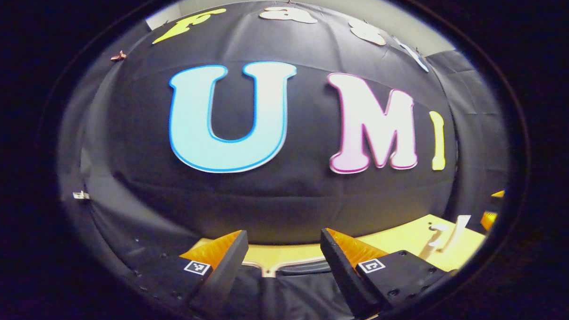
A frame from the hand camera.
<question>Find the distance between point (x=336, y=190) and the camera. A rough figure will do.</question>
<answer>about 15 in</answer>
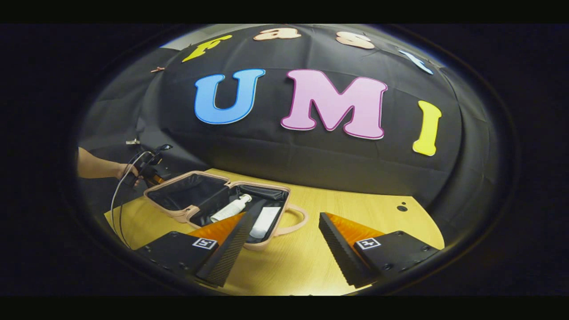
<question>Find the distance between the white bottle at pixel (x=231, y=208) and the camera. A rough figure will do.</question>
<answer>about 14 in</answer>
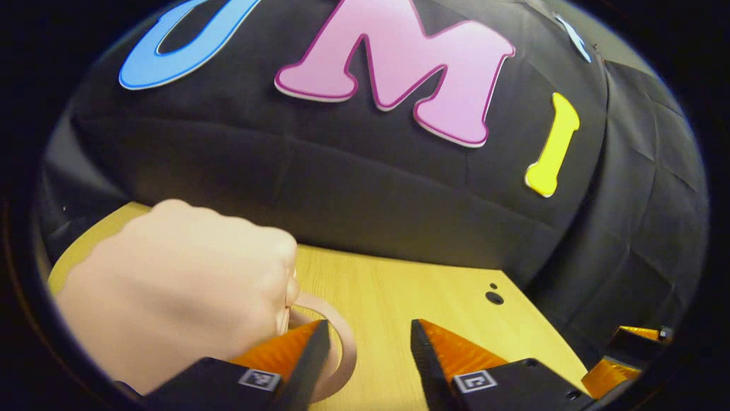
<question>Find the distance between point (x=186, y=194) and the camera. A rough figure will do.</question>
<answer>about 14 in</answer>
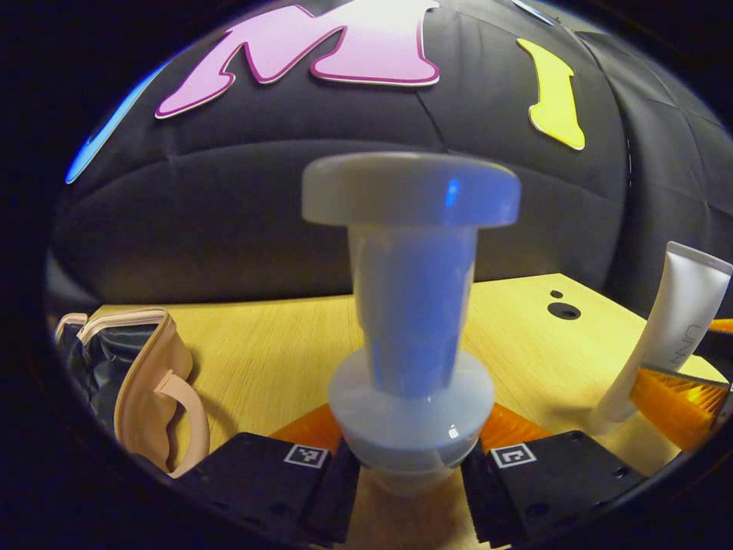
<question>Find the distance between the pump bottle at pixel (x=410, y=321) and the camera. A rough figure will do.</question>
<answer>about 2 in</answer>
